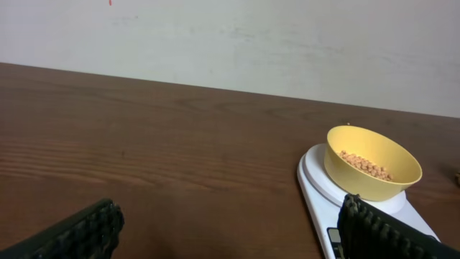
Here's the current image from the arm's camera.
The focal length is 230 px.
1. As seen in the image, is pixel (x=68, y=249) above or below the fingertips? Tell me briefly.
In the image, pixel (x=68, y=249) is below the fingertips.
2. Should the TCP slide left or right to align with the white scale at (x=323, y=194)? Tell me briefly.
Right.
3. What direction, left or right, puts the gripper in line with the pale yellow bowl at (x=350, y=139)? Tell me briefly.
Should be right.
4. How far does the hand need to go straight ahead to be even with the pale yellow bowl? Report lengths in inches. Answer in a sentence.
That'd be 9.8in.
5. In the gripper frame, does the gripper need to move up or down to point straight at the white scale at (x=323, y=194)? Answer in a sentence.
It's down in the gripper's frame.
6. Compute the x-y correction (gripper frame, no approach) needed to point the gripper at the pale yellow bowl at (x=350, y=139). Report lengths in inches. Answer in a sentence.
Go 7.3in right and 4.0in down.
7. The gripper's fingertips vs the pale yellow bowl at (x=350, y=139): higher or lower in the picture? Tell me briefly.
The gripper's fingertips are lower in the picture.
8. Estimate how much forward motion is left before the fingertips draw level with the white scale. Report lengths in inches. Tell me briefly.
6.5in in the pointing direction.
